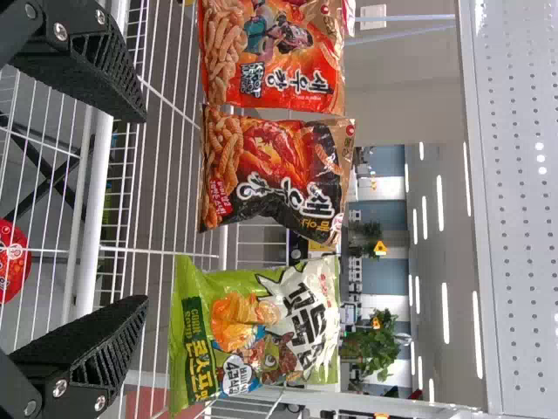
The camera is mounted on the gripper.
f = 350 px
From the viewpoint of this photo, the point at (231, 17) is 17.6 inches away.
From the viewpoint of this photo, the green bag at (252, 336) is 15.4 inches away.
From the viewpoint of this photo, the point at (347, 86) is 62.1 inches away.
From the viewpoint of this photo, the point at (291, 298) is 16.6 inches away.
From the viewpoint of this photo, the point at (373, 100) is 65.3 inches away.
From the viewpoint of this photo, the point at (227, 334) is 14.7 inches away.
The z-distance from the camera to the point at (342, 29) is 19.1 inches.
The point at (231, 17) and the green bag at (252, 336) sit about 15.8 inches from each other.
